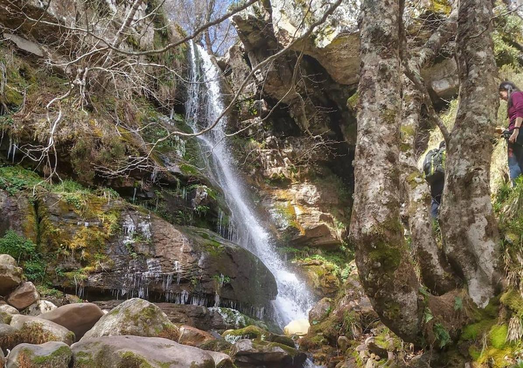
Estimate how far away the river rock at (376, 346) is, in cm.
453.5
